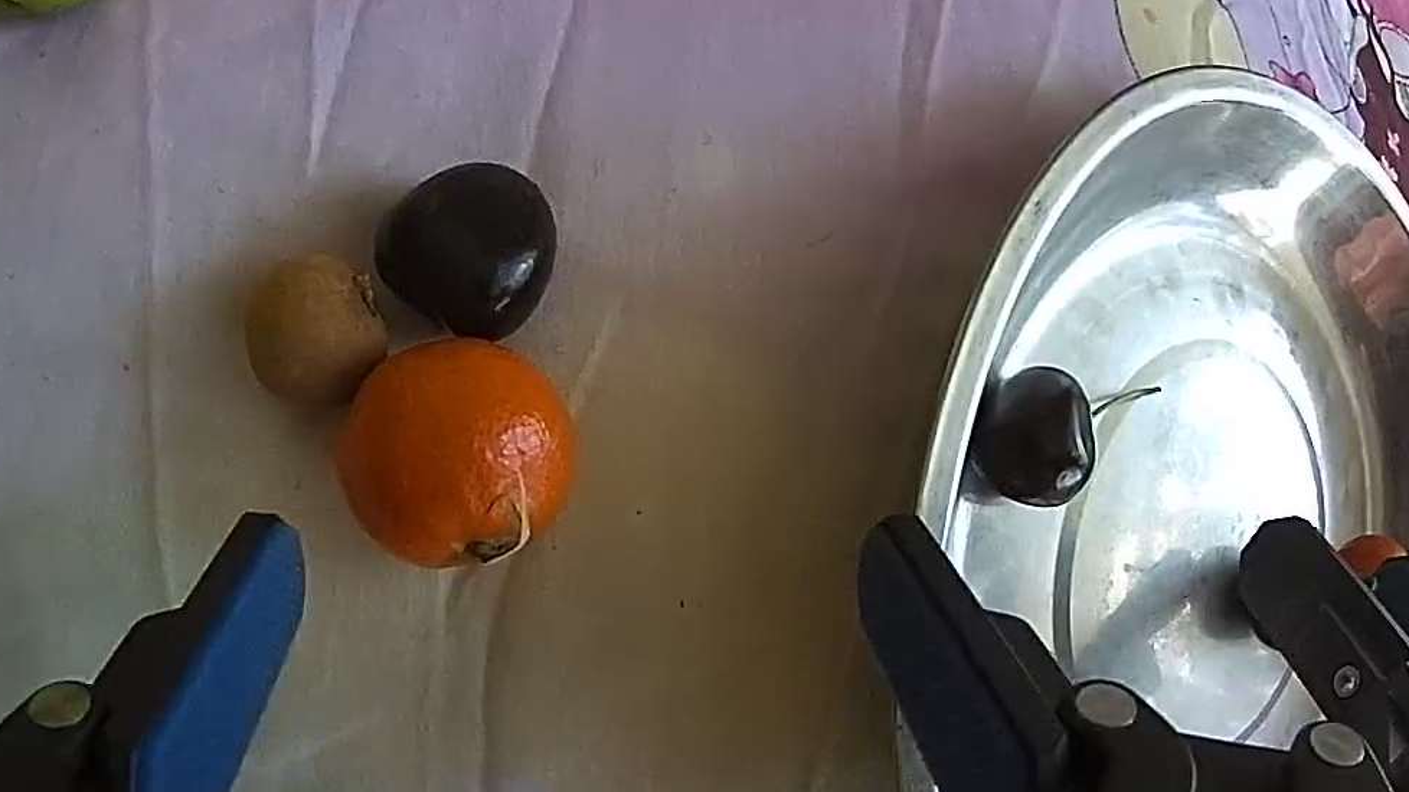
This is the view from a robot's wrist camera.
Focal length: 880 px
Prompt: How wide is the dark fruit at pixel 463,251 from the gripper's point of view?
[A] 2.9cm [B] 1.0cm [C] 1.6cm
Response: A

Prompt: Compare the dark fruit at pixel 463,251 with the steel bowl at pixel 1215,251: which one is closer to the camera?
[A] the dark fruit [B] the steel bowl
Response: A

